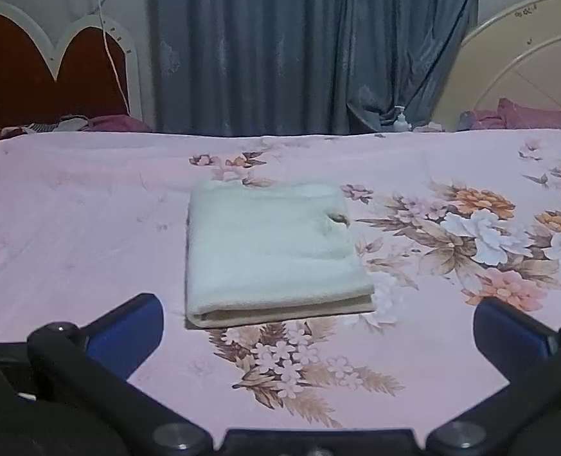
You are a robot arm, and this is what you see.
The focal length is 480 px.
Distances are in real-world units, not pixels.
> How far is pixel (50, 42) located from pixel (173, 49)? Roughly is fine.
55 cm
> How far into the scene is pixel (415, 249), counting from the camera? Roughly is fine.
54 cm
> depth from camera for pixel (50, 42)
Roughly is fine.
174 cm
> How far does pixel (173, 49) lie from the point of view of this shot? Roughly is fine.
176 cm
